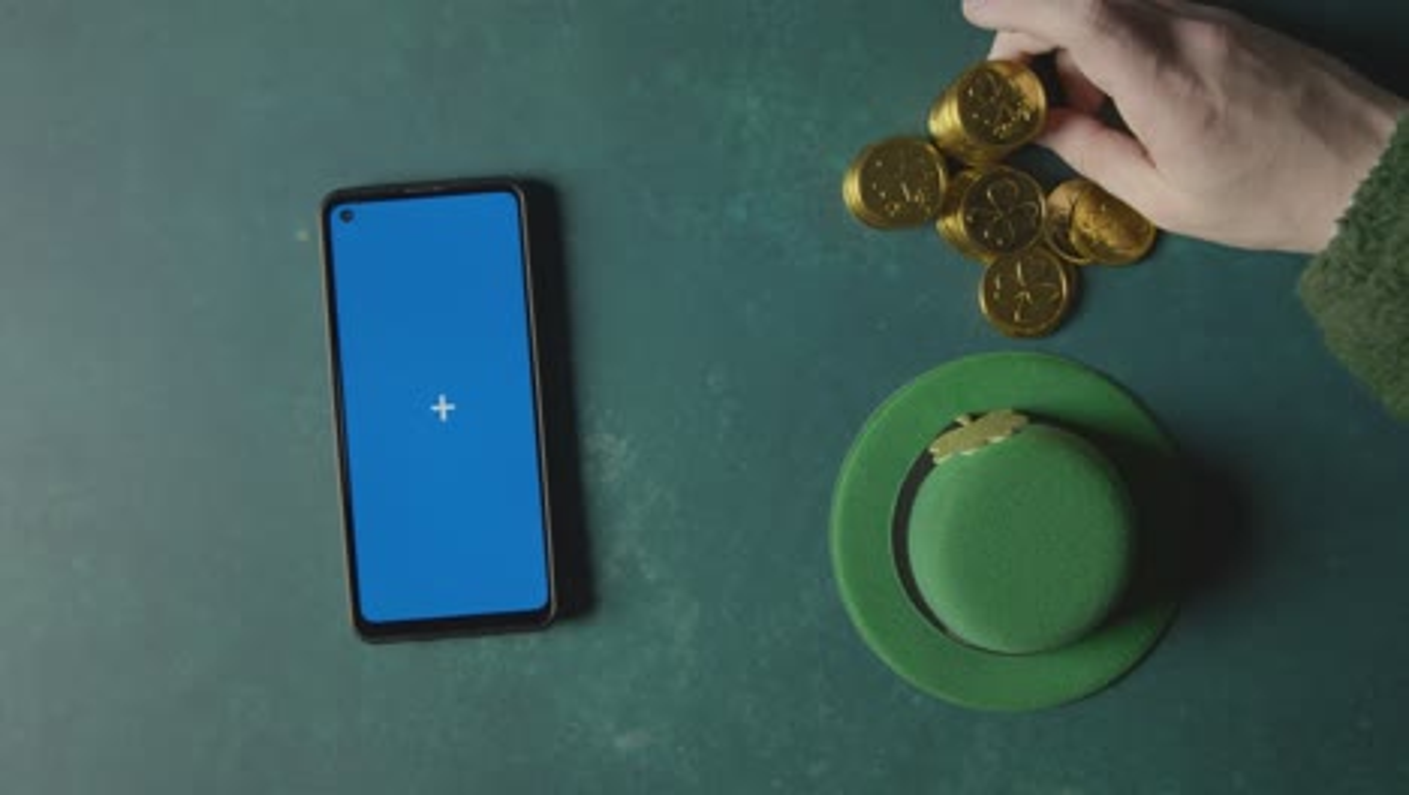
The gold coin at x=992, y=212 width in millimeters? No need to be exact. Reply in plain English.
Somewhere near 38 mm.
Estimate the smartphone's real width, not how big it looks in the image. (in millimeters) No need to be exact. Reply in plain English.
roughly 72 mm
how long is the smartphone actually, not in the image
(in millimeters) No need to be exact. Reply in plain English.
My estimate is 155 mm.
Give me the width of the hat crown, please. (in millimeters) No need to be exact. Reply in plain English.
Somewhere near 79 mm.
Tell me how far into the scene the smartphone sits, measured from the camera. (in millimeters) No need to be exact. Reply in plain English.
The camera is 719 mm from the smartphone.
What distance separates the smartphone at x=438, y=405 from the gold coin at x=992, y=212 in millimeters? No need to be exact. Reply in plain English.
Best guess: 206 mm.
